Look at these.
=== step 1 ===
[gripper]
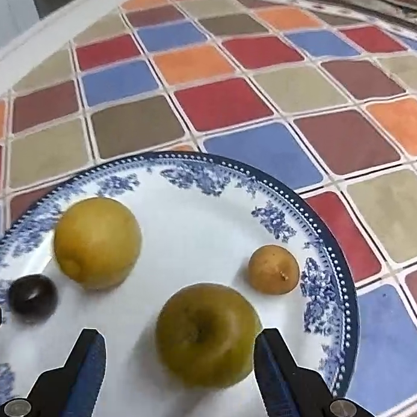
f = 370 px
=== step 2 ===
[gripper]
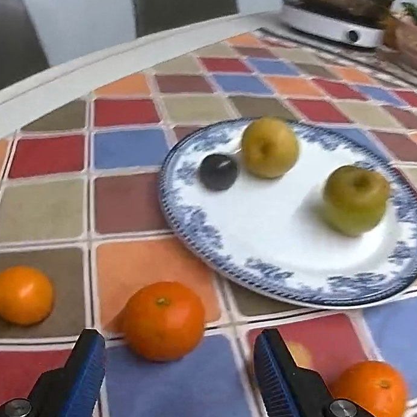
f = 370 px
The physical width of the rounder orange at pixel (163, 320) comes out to 4 centimetres.
